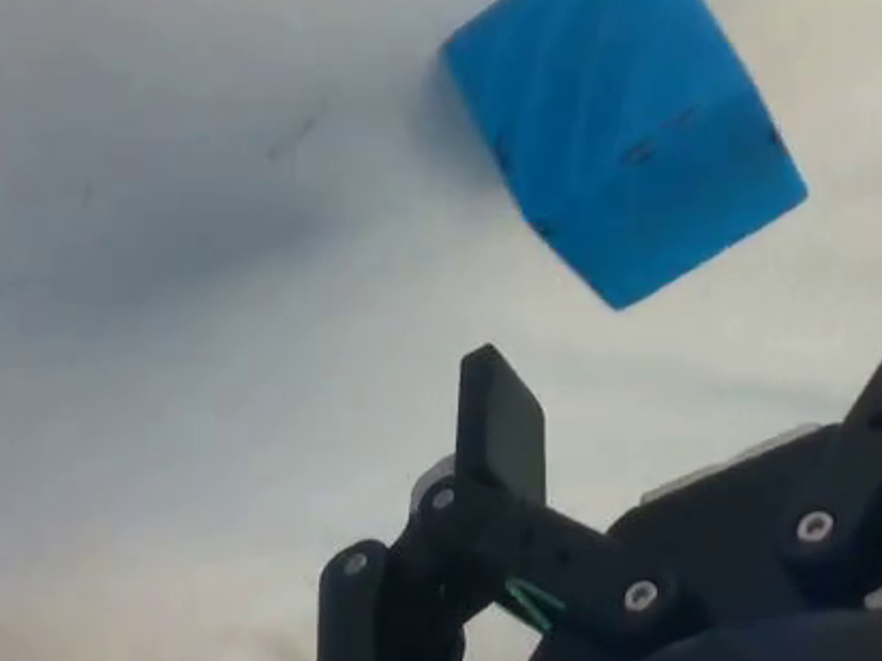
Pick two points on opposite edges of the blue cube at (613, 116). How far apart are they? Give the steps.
Real span ≈ 4.9 cm
Endpoints: (506, 183), (730, 45)
Span in the image = √((730 - 506)² + (183 - 45)²) = 263 px
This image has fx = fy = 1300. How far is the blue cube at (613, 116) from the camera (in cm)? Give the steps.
Distance = focal length · real span / span in the image = 1300 · 4.9 / 263 = 24.2 cm
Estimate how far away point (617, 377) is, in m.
0.42
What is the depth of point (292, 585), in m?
0.46
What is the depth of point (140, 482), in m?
0.36
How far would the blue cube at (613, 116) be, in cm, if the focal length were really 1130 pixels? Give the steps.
Distance = focal length · real span / span in the image = 1130 · 4.9 / 263 = 21.1 cm
